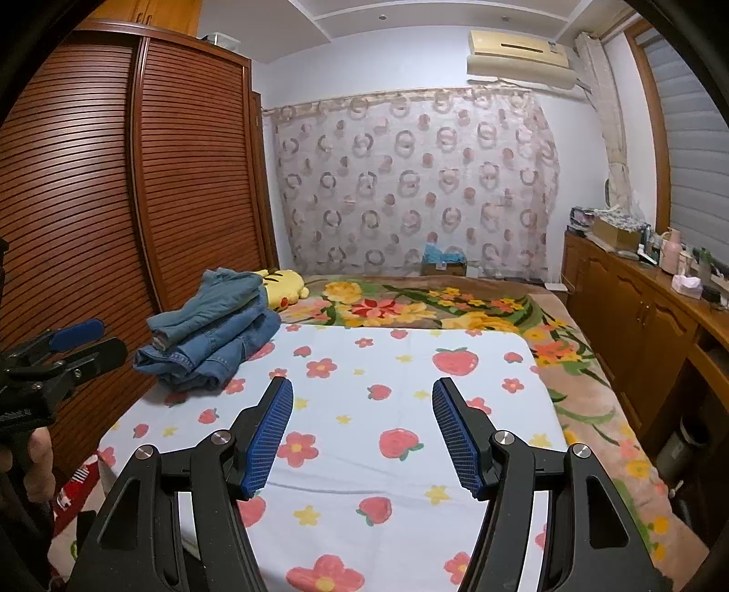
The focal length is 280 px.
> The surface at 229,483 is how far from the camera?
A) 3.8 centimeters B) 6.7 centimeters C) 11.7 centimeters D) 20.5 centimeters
B) 6.7 centimeters
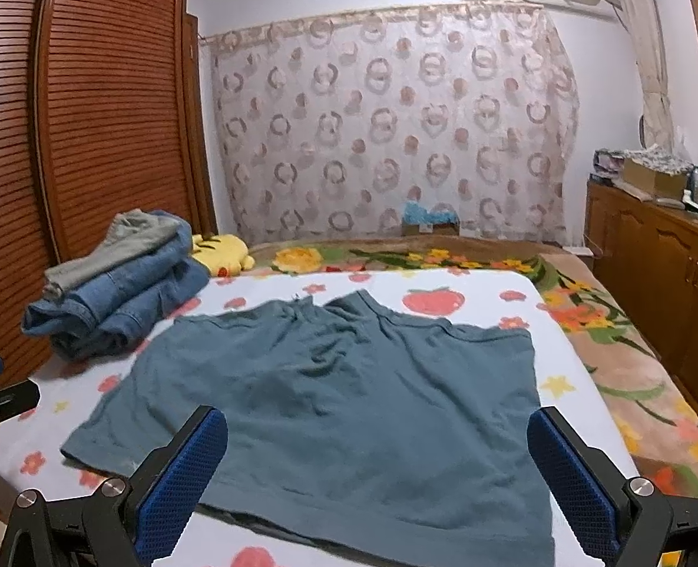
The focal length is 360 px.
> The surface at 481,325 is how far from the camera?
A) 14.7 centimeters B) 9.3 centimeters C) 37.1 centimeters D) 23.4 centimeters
C) 37.1 centimeters
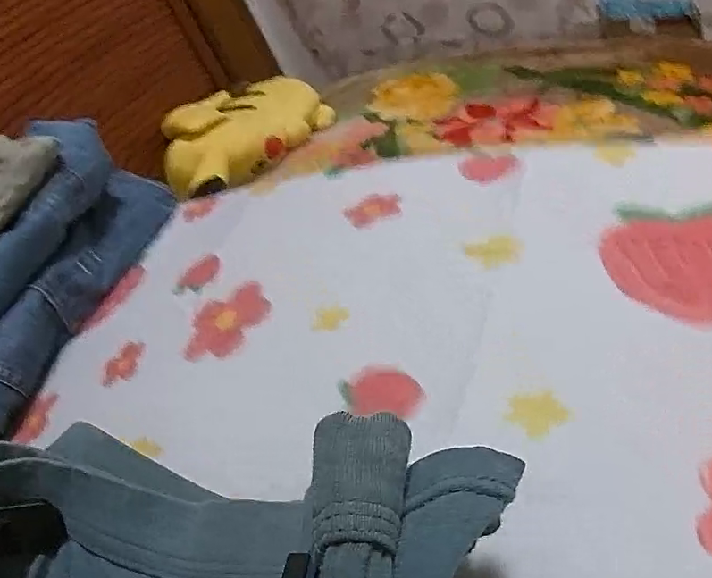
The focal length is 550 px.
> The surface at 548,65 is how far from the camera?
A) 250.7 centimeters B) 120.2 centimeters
B) 120.2 centimeters
